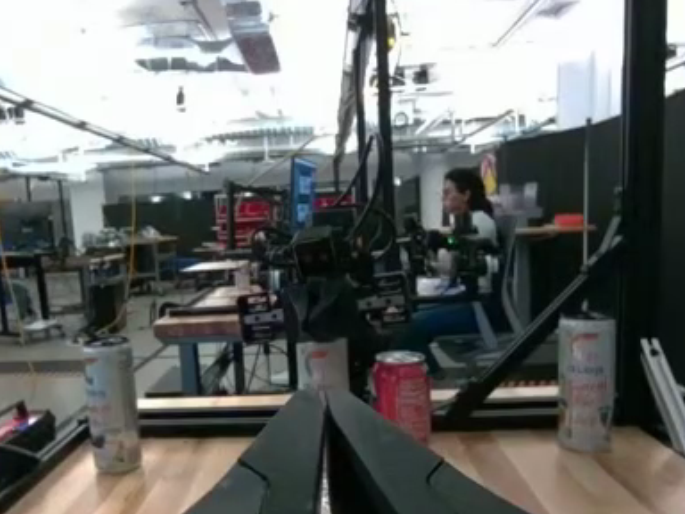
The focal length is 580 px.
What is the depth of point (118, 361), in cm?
66.5
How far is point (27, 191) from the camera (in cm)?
526.1
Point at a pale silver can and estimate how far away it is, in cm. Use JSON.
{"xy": [584, 329], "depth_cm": 63.3}
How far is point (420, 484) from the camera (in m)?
0.068
